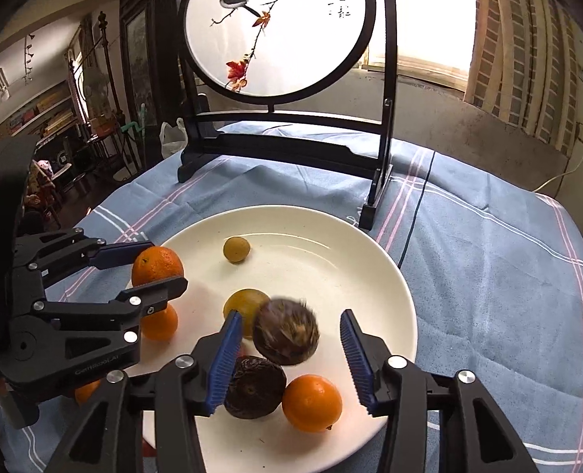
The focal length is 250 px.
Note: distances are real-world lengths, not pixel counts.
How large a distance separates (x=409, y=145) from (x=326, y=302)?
0.409 m

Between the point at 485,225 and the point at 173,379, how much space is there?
38.8 centimetres

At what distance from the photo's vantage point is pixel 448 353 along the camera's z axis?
0.522 ft

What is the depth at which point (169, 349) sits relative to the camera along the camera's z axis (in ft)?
0.582

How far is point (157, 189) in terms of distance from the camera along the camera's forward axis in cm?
39.8

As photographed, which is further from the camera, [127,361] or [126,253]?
[126,253]

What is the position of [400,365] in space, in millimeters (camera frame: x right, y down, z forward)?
(38, 44, 69)

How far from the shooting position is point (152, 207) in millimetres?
352

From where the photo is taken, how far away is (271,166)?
1.333 feet

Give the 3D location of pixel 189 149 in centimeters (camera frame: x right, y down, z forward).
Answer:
(-19.2, -16.6, 41.4)

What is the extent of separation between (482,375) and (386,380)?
167mm

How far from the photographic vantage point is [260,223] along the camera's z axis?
26.6 cm

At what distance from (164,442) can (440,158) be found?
1.778 ft

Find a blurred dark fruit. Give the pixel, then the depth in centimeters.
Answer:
(287, 331), 13.2 centimeters

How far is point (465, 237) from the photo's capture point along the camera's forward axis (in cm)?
25.9

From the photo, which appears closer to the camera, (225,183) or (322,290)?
(322,290)

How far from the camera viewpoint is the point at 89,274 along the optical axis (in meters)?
0.253

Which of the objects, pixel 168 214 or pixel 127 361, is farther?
pixel 168 214
